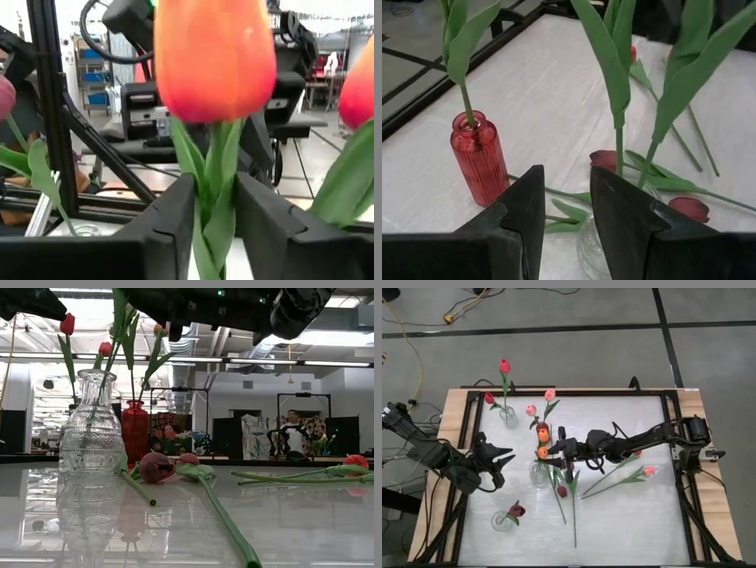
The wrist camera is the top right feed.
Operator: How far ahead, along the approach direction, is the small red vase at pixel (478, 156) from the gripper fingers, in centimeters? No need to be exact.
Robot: 17 cm.
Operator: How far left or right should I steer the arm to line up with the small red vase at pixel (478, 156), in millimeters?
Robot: Estimate: 79 mm to the left.
